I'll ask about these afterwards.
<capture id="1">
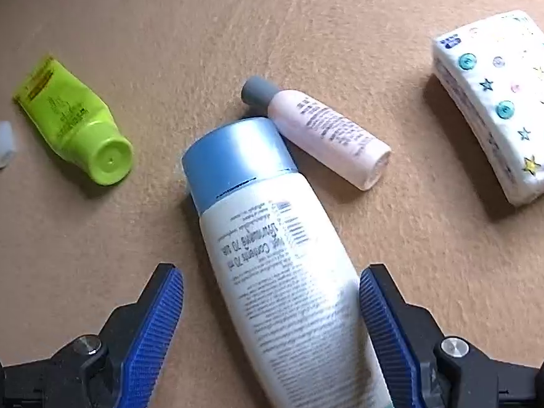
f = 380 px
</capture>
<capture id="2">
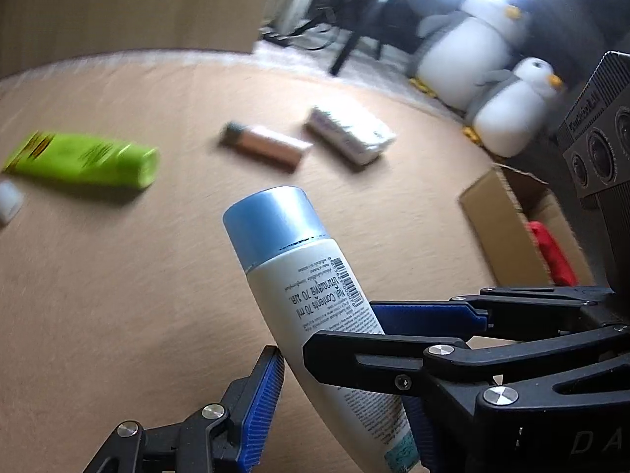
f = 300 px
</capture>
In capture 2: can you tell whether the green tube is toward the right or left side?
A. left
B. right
A.
